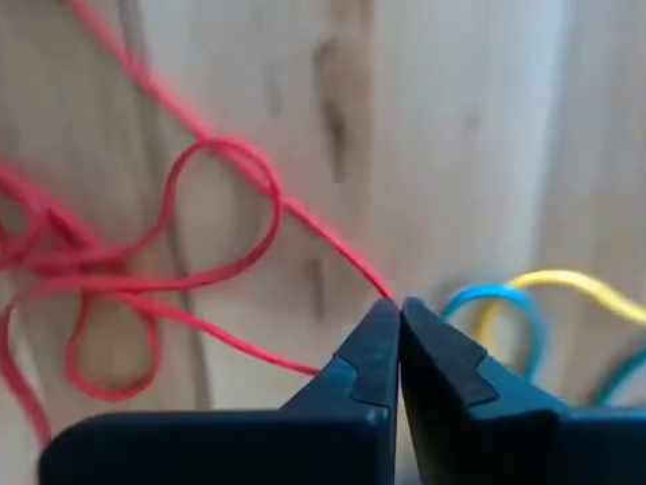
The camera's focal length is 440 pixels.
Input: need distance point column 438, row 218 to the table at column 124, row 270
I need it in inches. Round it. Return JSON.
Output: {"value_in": 3}
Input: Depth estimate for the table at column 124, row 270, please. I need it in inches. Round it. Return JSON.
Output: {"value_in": 4}
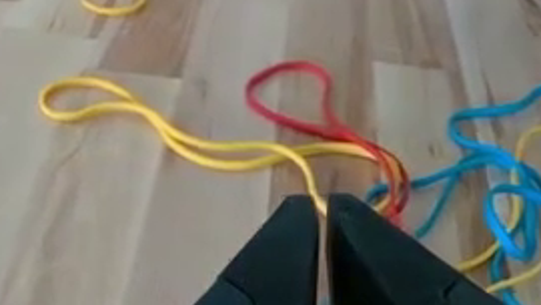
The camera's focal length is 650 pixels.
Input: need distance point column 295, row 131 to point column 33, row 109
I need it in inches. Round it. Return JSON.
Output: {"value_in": 4}
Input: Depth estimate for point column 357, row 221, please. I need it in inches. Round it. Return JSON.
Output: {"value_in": 4}
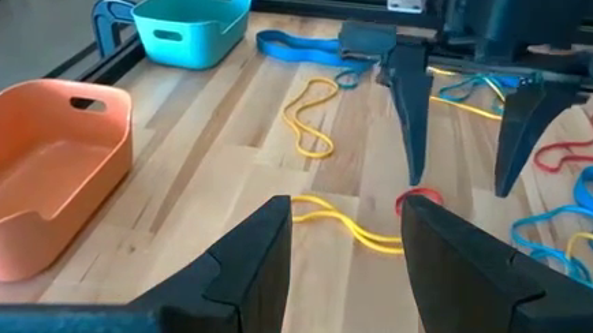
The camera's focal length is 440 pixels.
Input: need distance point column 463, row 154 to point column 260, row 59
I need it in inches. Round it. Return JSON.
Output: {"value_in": 10}
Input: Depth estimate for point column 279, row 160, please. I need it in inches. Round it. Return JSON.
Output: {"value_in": 15}
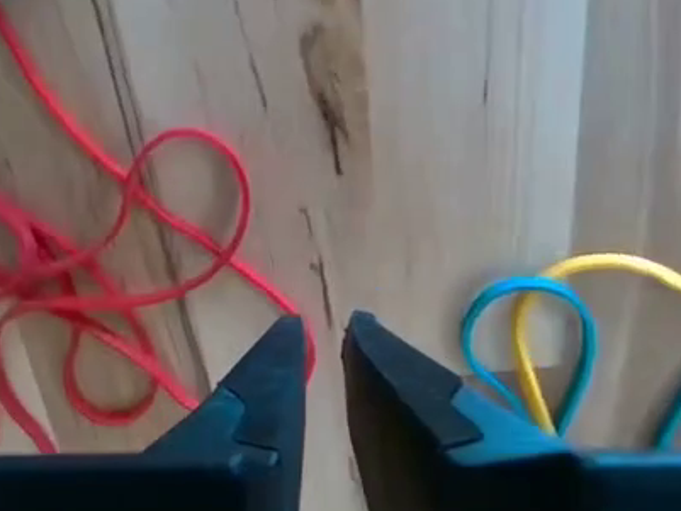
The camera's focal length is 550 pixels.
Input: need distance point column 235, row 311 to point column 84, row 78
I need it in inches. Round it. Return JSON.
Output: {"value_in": 2}
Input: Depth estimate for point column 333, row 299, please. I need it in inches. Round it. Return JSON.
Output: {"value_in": 5}
